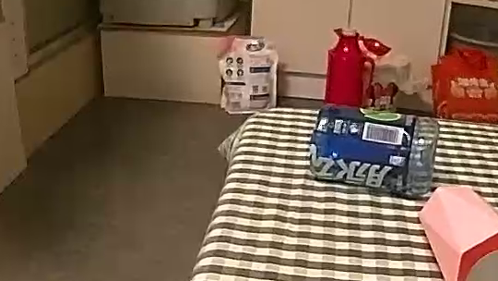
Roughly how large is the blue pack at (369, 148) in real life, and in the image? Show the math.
Real size ≈ 11.0 cm
Opposite edges: (311, 140), (434, 159)
Size in the image = √((434 - 311)² + (159 - 140)²) = 124 px
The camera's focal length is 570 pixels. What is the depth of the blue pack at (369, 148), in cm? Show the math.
Depth = focal length × real size / size in the image = 570 × 11.0 / 124 = 50.6 cm
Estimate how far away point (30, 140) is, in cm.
159.9
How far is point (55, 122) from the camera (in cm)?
174.9
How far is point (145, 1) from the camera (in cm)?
189.0
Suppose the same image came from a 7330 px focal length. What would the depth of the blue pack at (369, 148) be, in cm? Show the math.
Depth = focal length × real size / size in the image = 7330 × 11.0 / 124 = 650.2 cm
